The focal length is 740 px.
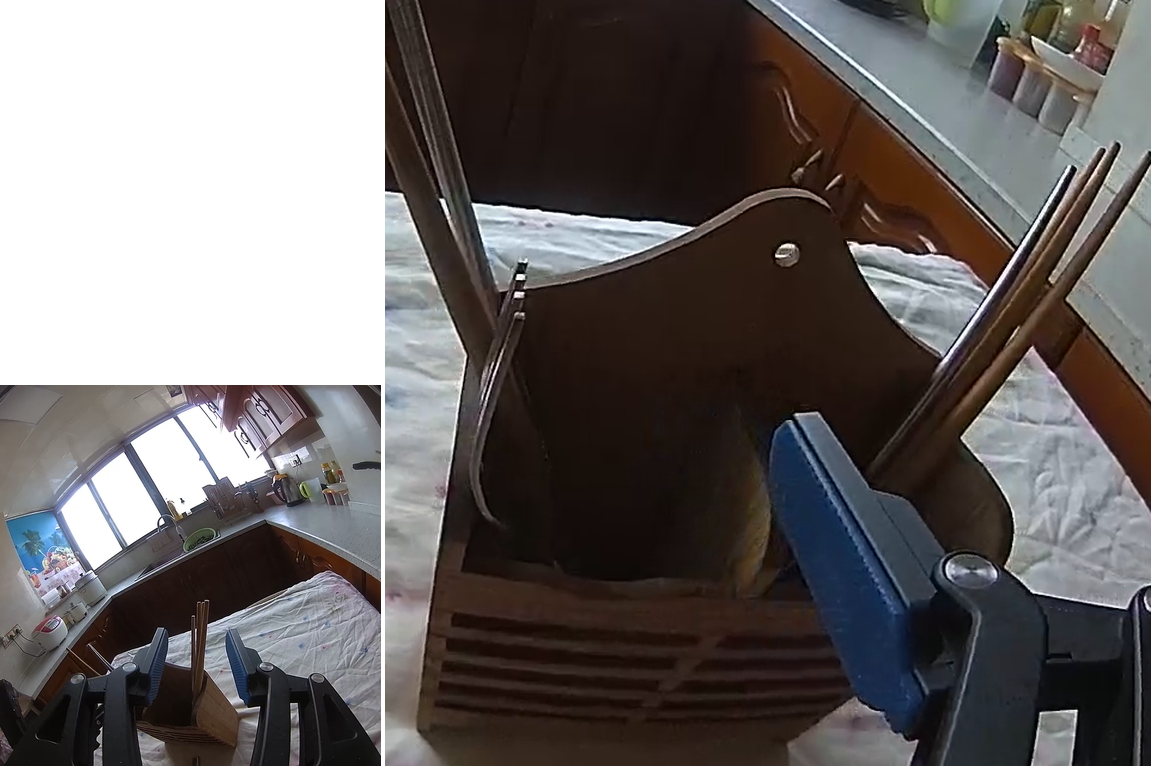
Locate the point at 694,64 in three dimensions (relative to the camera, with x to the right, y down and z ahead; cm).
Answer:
(-11.7, -57.1, 124.4)

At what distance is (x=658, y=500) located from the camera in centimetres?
21.5

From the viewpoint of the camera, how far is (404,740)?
20.6 centimetres

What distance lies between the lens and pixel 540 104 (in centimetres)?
119.7

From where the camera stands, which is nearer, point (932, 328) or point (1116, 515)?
point (1116, 515)

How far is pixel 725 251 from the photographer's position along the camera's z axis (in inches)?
7.15

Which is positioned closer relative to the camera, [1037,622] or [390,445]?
[1037,622]

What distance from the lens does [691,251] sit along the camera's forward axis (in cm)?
18.0

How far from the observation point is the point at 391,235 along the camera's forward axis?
1.243 feet

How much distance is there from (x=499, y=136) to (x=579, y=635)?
1.237 meters

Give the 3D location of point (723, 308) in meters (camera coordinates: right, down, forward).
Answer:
(-0.012, -0.019, 0.190)

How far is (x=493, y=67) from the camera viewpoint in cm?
111.8

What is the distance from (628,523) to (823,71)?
0.909 meters

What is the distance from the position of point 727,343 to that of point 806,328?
0.074 ft

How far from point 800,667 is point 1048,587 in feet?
0.753

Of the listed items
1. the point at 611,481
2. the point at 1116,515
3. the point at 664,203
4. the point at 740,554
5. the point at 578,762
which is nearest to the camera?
the point at 740,554

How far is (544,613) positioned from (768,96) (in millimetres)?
1079

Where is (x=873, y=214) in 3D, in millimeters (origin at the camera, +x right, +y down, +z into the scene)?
(136, -201, 900)

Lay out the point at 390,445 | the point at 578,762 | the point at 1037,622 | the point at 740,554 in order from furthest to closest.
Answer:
the point at 390,445
the point at 578,762
the point at 740,554
the point at 1037,622

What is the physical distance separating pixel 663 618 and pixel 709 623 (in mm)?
12

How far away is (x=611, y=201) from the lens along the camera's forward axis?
4.539ft

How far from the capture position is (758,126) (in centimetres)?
114.4

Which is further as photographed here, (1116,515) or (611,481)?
(1116,515)
